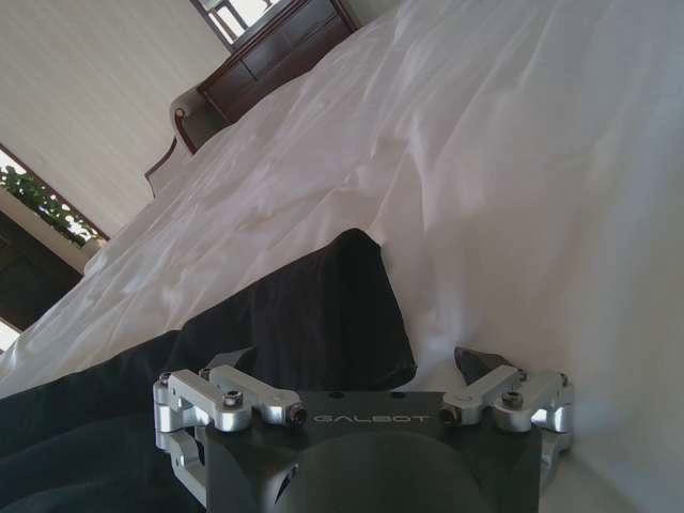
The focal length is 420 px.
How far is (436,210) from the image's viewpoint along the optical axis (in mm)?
261

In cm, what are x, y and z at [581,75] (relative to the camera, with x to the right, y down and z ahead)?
(14.3, -10.8, 24.2)

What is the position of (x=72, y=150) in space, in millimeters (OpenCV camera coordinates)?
(-2461, -1018, 3845)

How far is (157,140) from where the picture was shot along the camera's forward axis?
3.739 m

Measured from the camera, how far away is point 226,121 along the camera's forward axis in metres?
3.107

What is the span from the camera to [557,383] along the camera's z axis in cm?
13.6

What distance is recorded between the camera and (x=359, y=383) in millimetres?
202

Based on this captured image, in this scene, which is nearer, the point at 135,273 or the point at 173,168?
the point at 135,273

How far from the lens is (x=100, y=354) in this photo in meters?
0.450

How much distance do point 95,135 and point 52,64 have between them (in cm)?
60.9

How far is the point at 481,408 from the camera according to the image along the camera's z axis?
0.123m

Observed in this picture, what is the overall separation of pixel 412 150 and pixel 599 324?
0.755 feet

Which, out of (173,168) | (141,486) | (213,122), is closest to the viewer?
(141,486)

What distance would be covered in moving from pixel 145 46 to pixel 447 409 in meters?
3.929

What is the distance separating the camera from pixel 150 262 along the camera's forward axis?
64.6 cm

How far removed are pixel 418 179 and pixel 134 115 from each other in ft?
13.038

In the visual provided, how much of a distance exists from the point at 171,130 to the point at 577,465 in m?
4.041

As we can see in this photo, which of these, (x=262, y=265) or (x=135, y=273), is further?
(x=135, y=273)

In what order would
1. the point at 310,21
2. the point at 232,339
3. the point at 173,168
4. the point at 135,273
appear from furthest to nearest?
the point at 173,168
the point at 310,21
the point at 135,273
the point at 232,339

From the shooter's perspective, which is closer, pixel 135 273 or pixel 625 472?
pixel 625 472

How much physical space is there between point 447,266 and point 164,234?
61.6cm

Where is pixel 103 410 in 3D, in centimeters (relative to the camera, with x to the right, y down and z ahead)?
(-19.2, 12.4, 33.9)

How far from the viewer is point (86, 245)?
4889 millimetres
